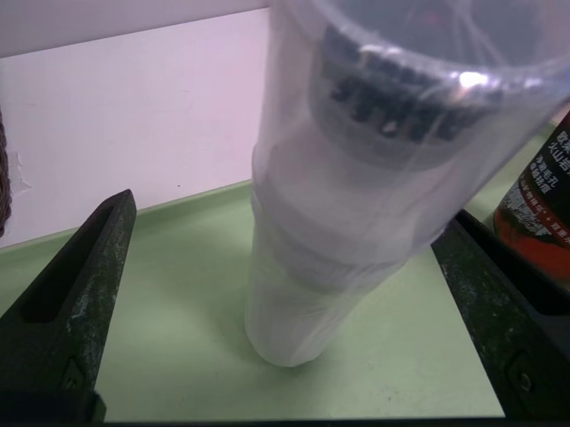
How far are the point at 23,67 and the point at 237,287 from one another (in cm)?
21.9

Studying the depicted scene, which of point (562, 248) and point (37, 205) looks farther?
point (37, 205)

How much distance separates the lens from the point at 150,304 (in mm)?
173

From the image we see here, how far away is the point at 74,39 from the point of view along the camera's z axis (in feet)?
0.86

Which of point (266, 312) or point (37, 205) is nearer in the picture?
point (266, 312)

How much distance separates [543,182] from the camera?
0.15 meters

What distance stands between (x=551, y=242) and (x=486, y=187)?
7.8 cm

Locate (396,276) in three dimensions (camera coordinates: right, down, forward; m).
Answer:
(0.054, 0.031, 0.193)

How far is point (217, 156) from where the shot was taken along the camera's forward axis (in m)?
0.22

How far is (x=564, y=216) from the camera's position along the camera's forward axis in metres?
0.15

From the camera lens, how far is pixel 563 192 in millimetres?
148

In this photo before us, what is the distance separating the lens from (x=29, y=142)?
0.22 m

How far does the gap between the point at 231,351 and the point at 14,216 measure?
136 millimetres

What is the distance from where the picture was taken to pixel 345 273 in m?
0.08

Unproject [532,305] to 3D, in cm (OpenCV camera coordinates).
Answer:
(5.2, 1.9, 8.5)

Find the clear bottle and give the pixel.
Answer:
(346, 195)

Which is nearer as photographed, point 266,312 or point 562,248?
point 266,312

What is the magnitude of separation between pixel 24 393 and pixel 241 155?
182 mm
